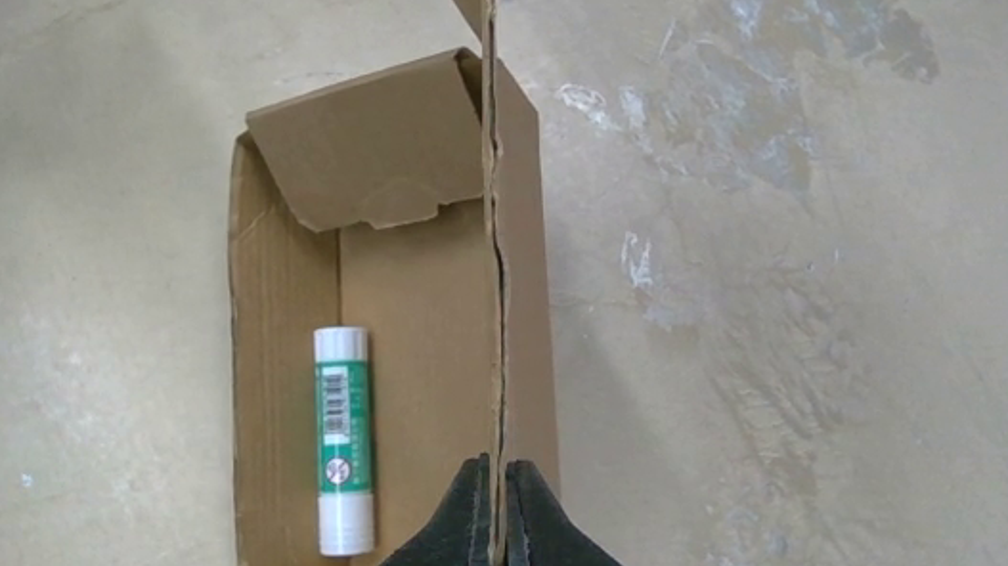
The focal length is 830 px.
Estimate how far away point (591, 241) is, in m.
0.351
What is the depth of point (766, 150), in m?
0.362
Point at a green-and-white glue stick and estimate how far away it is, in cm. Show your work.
Pixel: (343, 438)
Edge pixels: (340, 326), (347, 555)
Span in the image = √((347 − 340)² + (555 − 326)²) = 229 px
Physical span ≈ 8.2 cm
Distance = focal length × physical span ÷ span in the image = 830 × 8.2 ÷ 229 = 29.7 cm
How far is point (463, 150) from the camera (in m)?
0.271
